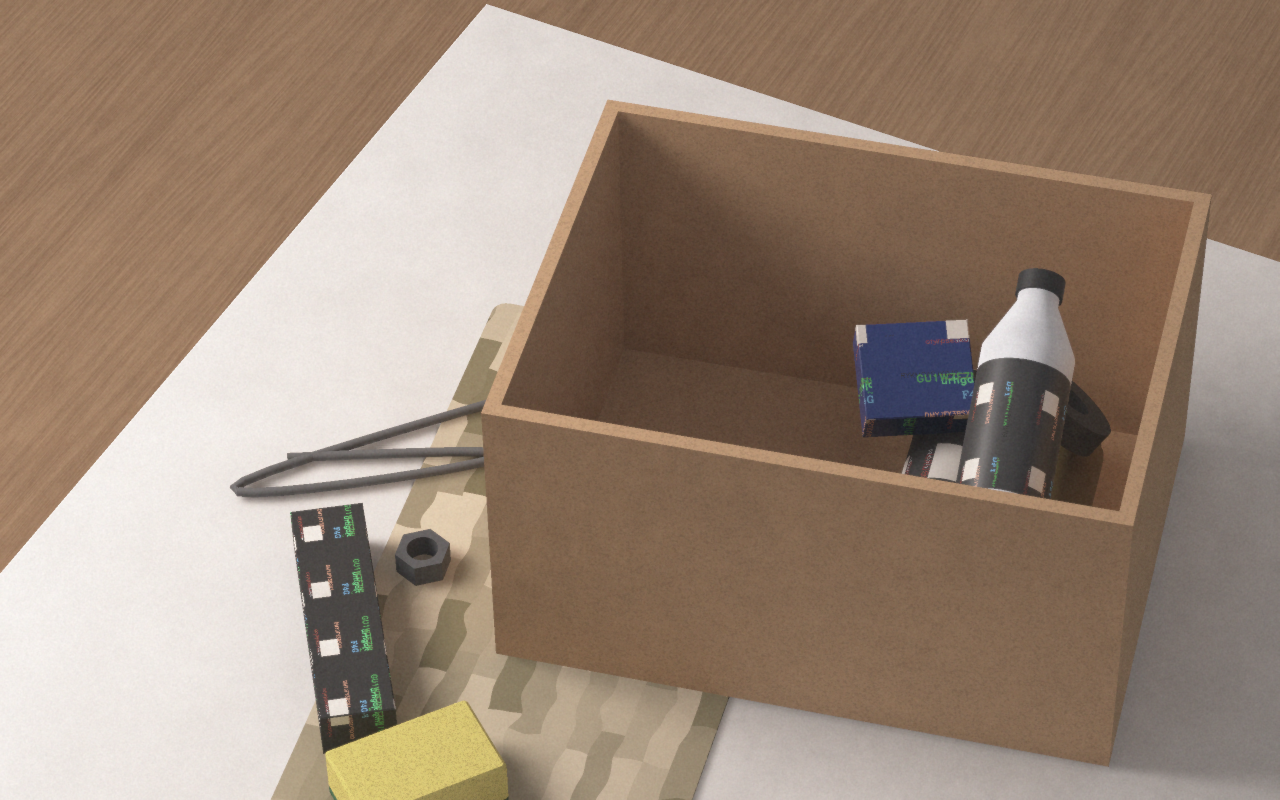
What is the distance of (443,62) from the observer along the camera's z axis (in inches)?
120.24

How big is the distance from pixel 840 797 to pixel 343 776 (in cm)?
31.0

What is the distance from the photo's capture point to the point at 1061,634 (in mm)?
2481

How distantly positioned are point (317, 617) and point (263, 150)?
162.8 centimetres

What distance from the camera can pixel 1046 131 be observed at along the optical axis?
13.710 ft

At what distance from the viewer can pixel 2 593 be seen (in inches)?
105.44

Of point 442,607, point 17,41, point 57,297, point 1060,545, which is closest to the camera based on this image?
point 1060,545

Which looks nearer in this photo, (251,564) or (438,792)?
(438,792)

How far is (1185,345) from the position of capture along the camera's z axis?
2.601 meters

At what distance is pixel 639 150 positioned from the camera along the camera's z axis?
8.830ft

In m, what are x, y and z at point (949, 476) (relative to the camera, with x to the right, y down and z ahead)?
(0.201, 0.050, 2.641)

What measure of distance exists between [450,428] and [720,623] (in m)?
0.310

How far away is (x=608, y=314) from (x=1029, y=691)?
421 millimetres

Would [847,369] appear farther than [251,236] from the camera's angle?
No

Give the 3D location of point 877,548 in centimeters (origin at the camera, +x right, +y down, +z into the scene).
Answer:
(14.4, 9.0, 247.0)

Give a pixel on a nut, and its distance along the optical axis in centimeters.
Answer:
[423, 547], 268.9 centimeters

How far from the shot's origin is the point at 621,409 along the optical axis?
278.2 cm

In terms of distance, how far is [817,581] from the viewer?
8.215 feet
